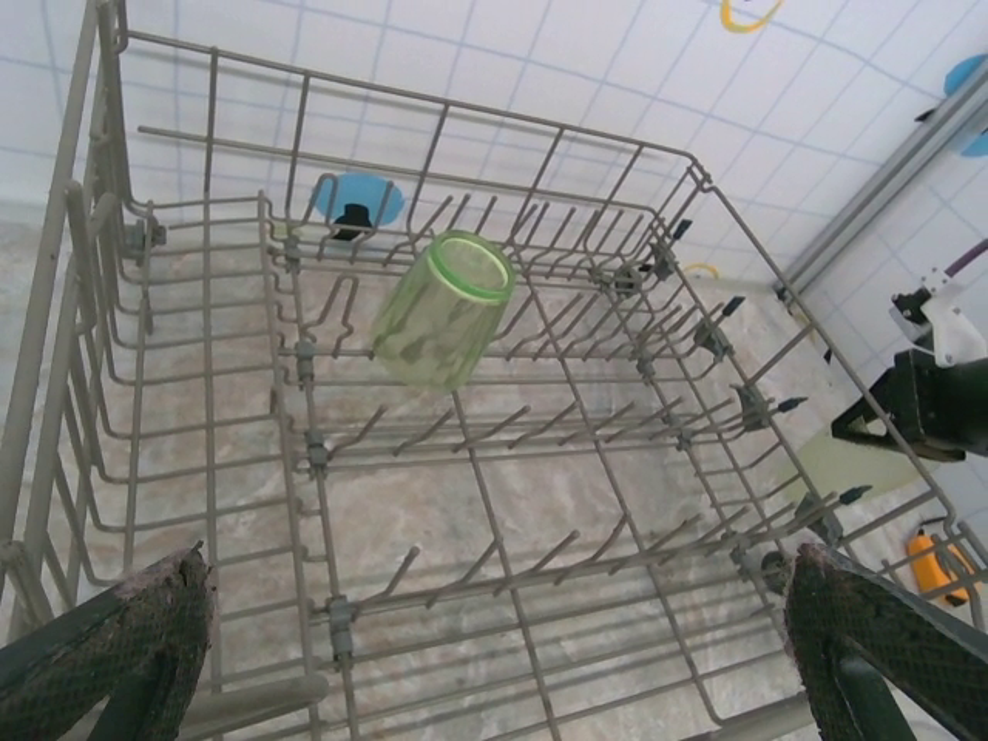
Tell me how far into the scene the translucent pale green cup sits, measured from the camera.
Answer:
roughly 39.7 cm
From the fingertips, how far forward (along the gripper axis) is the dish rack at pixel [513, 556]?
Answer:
roughly 25.1 cm
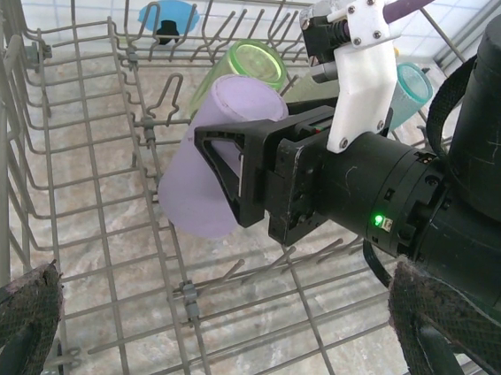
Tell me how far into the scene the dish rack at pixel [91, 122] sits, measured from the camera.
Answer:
roughly 40.4 cm
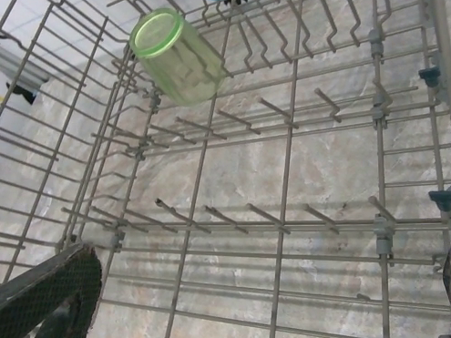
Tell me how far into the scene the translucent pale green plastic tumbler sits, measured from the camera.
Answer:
roughly 37.4 cm
